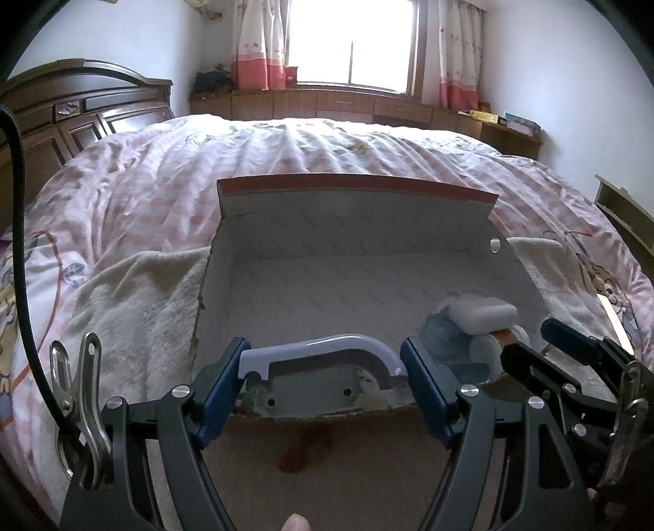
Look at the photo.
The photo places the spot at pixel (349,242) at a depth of 25 centimetres.
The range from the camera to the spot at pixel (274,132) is 53 centimetres.
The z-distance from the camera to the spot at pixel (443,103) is 207 centimetres.
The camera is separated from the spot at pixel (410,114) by 198 centimetres.
